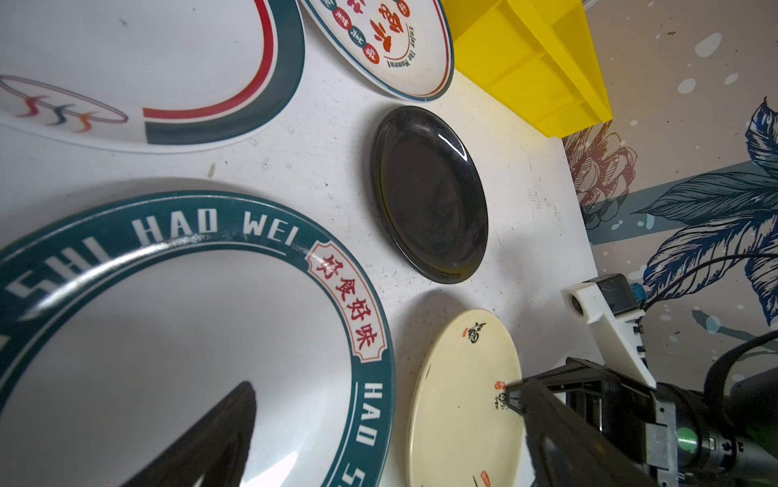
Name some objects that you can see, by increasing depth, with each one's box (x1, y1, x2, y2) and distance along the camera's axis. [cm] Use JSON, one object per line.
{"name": "white plate", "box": [0, 192, 395, 487], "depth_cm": 10.8}
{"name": "white plate", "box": [0, 0, 304, 152], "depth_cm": 13.1}
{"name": "black plate", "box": [370, 106, 488, 284], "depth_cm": 25.4}
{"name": "white plate", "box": [301, 0, 454, 101], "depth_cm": 27.7}
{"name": "yellow plastic bin", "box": [442, 0, 613, 138], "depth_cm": 32.9}

